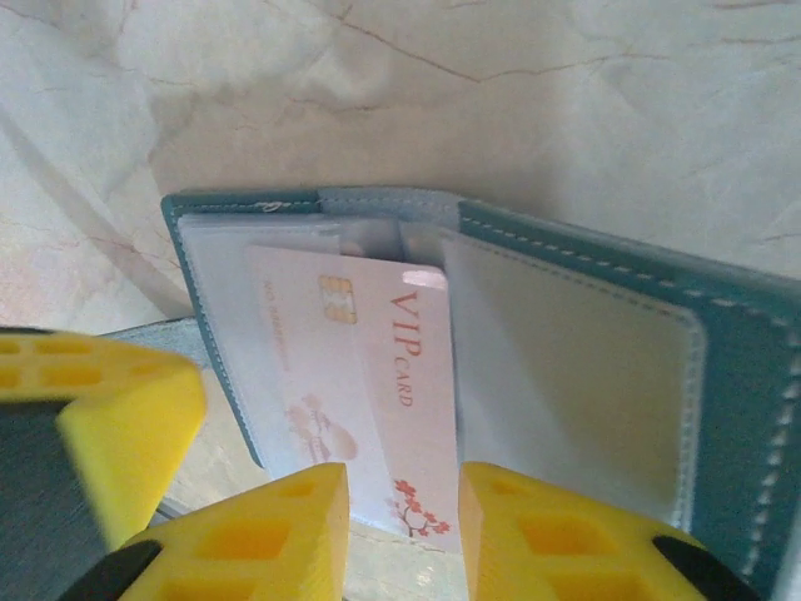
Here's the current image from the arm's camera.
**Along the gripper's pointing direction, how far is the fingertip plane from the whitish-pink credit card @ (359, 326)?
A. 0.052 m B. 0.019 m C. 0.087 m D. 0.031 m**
D

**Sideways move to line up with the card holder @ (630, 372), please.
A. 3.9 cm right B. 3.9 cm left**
A

